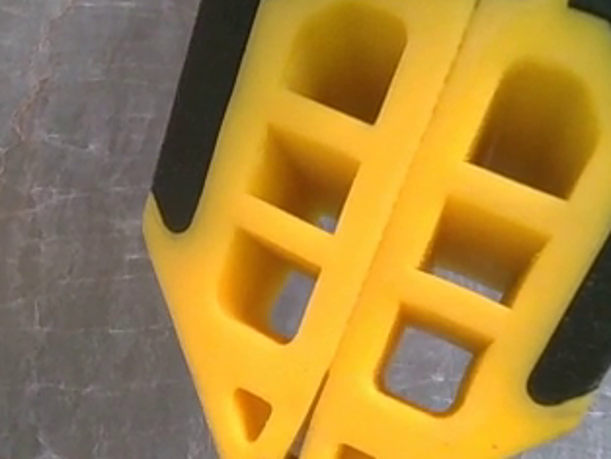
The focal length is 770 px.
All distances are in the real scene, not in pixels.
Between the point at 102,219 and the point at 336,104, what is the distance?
0.556 feet

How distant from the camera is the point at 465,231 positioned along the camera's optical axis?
0.081 meters

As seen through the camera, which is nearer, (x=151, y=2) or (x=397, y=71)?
(x=397, y=71)

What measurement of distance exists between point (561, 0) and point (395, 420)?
0.043 metres

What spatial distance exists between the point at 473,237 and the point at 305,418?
0.026m

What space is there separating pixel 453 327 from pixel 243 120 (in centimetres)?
3.0

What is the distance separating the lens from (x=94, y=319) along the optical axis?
0.218 m

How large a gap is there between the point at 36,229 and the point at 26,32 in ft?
0.317

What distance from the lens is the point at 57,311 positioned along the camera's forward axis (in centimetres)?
21.7

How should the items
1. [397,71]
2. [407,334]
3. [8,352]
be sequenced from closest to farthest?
1. [397,71]
2. [8,352]
3. [407,334]

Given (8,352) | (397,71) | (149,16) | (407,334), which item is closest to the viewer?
(397,71)

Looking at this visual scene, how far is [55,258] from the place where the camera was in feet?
0.752

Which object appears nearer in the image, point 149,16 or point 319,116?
point 319,116

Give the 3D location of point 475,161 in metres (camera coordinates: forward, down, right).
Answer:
(0.080, -0.007, 0.017)

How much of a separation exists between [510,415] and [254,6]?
4.7 cm

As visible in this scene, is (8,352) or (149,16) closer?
(8,352)

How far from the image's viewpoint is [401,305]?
0.079 metres

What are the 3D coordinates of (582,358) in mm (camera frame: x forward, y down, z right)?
(73, 12, 26)

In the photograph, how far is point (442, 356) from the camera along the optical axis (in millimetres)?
224

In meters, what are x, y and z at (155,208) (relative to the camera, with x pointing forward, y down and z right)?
(0.083, -0.002, -0.016)

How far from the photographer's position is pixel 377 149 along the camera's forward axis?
0.076m

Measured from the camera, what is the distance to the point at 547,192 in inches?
3.36

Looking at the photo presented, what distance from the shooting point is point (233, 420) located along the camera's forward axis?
8.5cm
